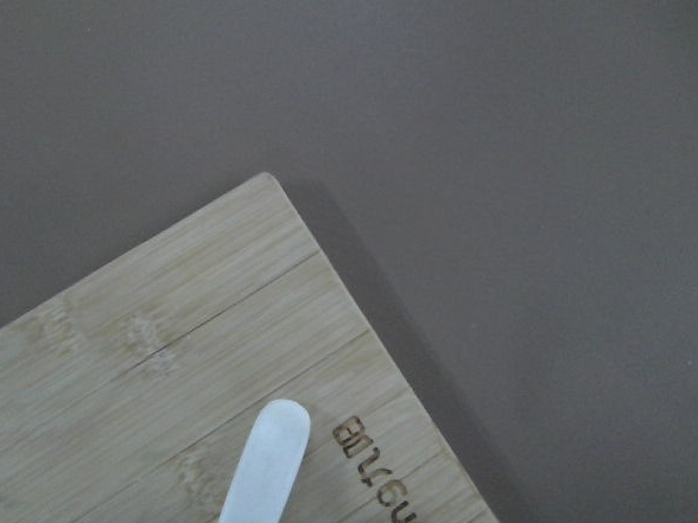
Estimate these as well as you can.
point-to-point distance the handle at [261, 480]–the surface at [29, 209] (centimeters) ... 12.7
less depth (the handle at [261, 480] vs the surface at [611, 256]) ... handle at [261, 480]
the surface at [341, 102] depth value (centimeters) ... 20.8
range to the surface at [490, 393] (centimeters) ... 19.5
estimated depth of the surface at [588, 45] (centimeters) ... 21.6
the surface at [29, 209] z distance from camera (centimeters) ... 19.6
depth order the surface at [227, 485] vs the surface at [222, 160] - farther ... surface at [222, 160]
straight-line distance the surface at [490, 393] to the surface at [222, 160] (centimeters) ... 12.7
